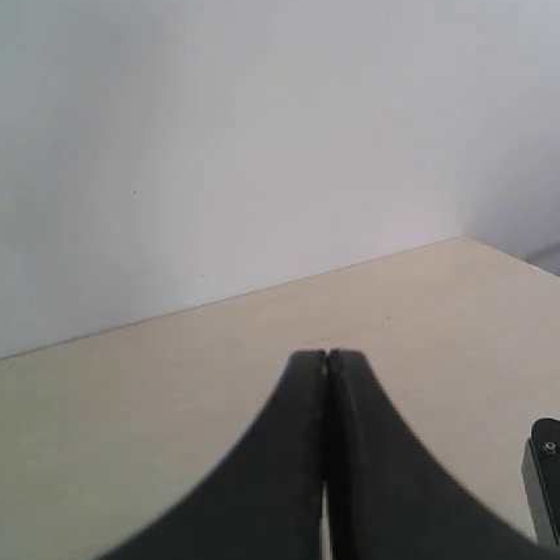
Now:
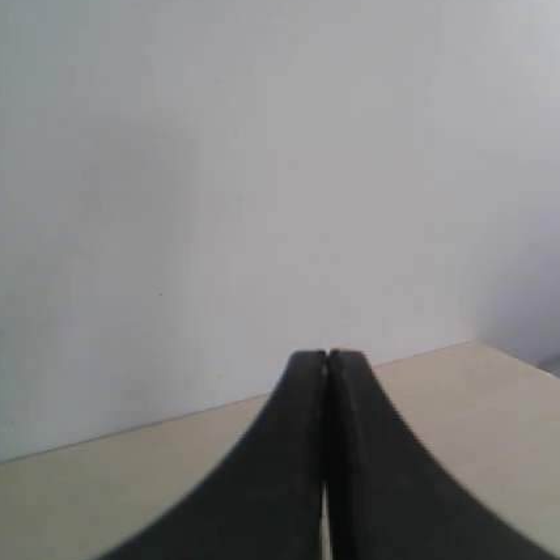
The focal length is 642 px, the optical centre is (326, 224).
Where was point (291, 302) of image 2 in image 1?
[274, 199]
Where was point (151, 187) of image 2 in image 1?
[115, 73]
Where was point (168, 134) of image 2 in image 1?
[130, 11]
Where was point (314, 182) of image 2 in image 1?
[296, 69]
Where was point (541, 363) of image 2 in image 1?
[528, 255]
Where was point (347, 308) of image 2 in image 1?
[333, 204]
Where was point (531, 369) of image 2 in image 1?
[519, 263]
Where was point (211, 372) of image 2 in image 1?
[192, 271]
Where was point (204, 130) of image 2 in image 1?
[172, 7]
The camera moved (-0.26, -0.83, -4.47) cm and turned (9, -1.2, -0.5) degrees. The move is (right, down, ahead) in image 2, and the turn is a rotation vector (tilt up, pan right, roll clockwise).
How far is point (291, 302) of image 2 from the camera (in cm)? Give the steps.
In image 1: (274, 199)
Lens distortion: small
Corrected for the turn = (274, 199) rotated by (-9, 1.2, 0.5) degrees = (287, 300)
Shift in x = 287 − 291 = -4 px, too small to triangulate
Estimated depth ≈ 87.8 cm
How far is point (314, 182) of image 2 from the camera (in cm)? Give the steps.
In image 1: (296, 69)
Lens distortion: small
Corrected for the turn = (296, 69) rotated by (-9, 1.2, 0.5) degrees = (311, 173)
Shift in y = 173 − 182 = -9 px, too small to triangulate
Estimated depth ≈ 85.2 cm
